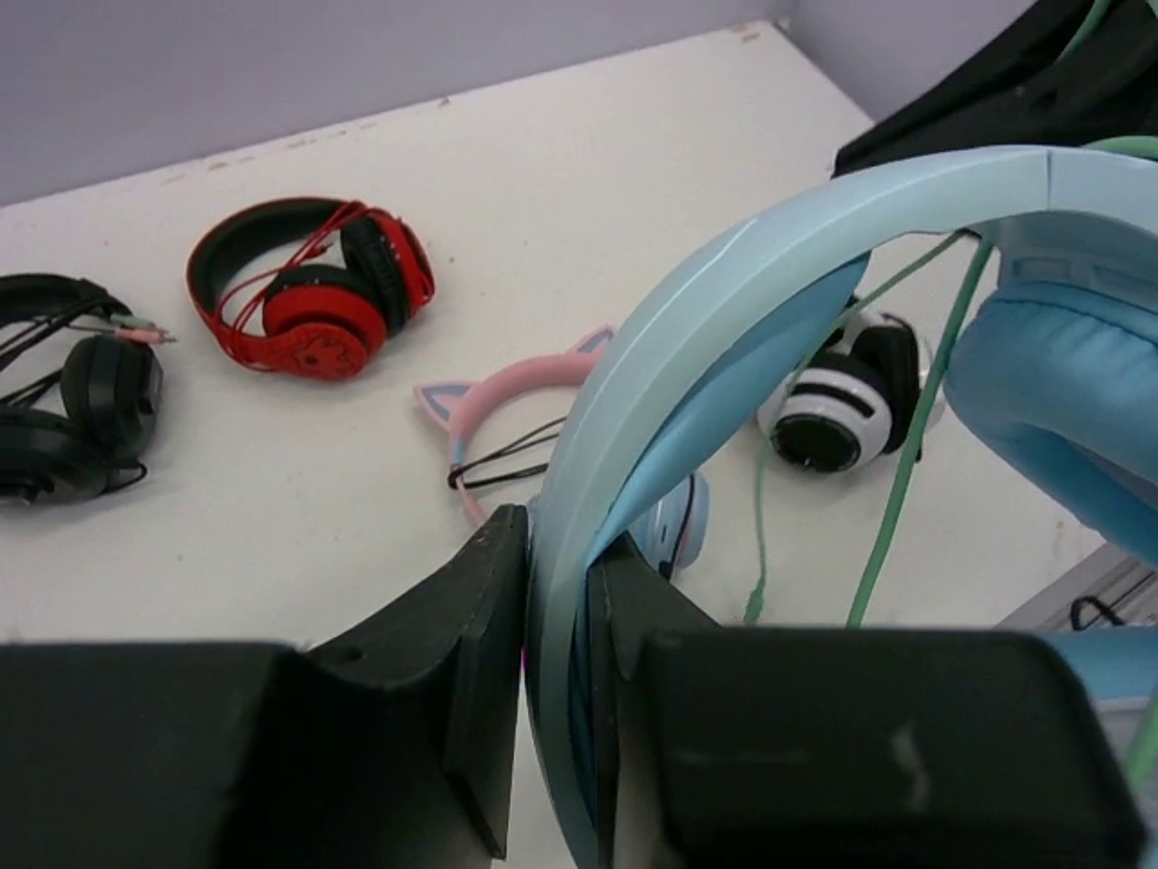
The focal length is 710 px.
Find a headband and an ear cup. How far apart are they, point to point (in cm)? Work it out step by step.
Headband: pixel (460, 406), depth ≈ 52.6 cm
Ear cup: pixel (368, 254), depth ≈ 51.6 cm
Difference across the image ≈ 12.9 cm
Depth difference = 52.6 - 51.6 = 1.0 cm
Distance = √(difference across the image² + depth difference²) = √(12.9² + 1.0²) = 12.9 cm
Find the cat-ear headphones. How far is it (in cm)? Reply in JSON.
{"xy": [670, 533], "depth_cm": 44.8}
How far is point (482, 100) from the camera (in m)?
0.73
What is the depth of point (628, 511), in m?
0.11
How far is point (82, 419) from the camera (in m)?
0.44
